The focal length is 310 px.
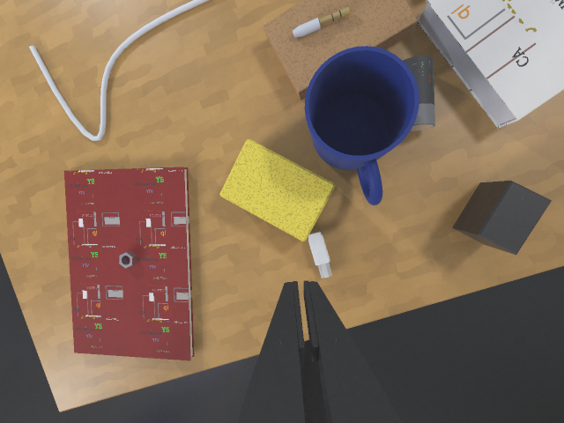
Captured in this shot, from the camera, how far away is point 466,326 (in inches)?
41.74

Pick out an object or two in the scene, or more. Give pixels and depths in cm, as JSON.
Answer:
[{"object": "battery", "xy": [426, 91], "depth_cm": 27.5}, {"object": "block", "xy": [501, 215], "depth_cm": 25.1}, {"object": "mug", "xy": [361, 111], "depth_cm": 31.1}, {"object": "nut", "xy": [124, 262], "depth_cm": 35.0}, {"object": "sponge", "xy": [277, 189], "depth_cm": 29.3}, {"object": "plug", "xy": [320, 254], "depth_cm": 31.7}]

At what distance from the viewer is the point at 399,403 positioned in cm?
111.0

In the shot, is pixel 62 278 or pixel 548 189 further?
pixel 62 278

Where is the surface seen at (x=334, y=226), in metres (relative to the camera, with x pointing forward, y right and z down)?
(0.326, 0.056, 0.016)

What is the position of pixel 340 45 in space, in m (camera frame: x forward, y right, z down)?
(0.289, 0.056, -0.158)

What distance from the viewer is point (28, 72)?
0.370m

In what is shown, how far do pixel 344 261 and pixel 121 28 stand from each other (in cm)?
36.4

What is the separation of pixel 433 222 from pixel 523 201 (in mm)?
78

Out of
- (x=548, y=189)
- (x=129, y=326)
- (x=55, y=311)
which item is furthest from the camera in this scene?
(x=55, y=311)

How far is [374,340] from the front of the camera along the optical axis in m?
1.110

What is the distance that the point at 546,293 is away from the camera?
1.017 meters

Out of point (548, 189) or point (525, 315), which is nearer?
point (548, 189)

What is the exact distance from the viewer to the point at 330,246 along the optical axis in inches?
12.91

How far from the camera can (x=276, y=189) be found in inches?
11.52

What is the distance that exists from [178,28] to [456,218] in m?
0.360

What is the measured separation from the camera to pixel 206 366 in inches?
14.07

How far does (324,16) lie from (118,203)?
295 mm
